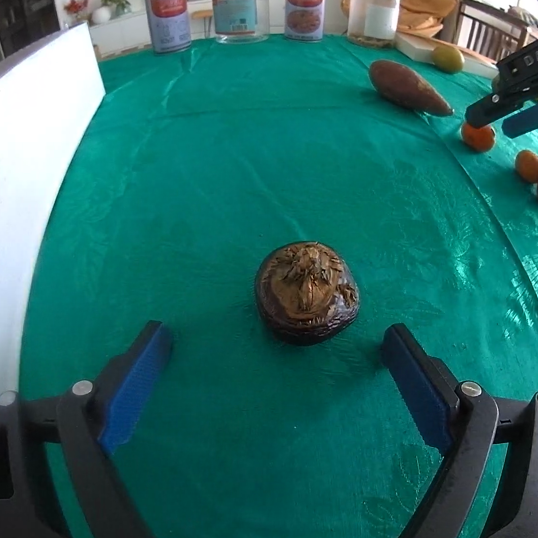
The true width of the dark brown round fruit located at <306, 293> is 1.5 inches.
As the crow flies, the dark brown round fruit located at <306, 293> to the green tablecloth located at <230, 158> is 4.8 inches.
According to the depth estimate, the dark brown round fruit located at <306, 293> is 4.1 inches from the camera.
